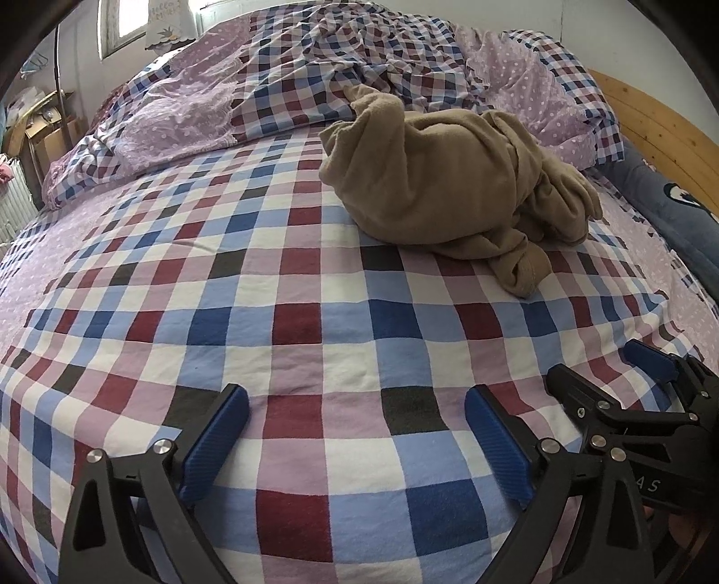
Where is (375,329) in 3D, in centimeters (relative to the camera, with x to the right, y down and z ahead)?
(1.1, 0.8, 13.4)

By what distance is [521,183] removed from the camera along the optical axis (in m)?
0.14

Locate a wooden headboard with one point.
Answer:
[652,126]

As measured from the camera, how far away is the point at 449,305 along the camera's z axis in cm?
14.8

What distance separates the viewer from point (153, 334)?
128 millimetres

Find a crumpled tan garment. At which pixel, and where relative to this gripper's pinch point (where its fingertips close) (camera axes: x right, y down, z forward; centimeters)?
[441,180], offset (4.8, -10.7, 0.4)

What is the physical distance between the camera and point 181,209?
219mm

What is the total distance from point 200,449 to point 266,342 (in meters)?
0.07

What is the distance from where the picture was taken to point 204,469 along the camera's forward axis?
69 mm

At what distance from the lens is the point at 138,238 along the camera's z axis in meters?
0.19

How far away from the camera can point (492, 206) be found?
0.14m

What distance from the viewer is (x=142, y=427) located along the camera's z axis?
8.8 centimetres

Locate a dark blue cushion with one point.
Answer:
(674, 211)

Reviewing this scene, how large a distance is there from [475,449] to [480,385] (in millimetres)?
28

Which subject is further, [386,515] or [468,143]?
[468,143]

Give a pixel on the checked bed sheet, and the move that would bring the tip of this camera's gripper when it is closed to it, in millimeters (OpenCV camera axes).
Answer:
(292,315), offset (-31, -33, 8)

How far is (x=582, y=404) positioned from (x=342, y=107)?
0.48 metres

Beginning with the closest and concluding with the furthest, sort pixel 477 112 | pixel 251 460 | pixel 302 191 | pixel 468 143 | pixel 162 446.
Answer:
pixel 162 446, pixel 251 460, pixel 468 143, pixel 302 191, pixel 477 112

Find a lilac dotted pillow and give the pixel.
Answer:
(539,90)

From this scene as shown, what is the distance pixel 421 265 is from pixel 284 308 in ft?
0.29

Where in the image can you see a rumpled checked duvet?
[315, 68]

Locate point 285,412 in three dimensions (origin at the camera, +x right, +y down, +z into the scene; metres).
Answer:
(-0.027, 0.040, 0.104)

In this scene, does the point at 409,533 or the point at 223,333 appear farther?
the point at 223,333
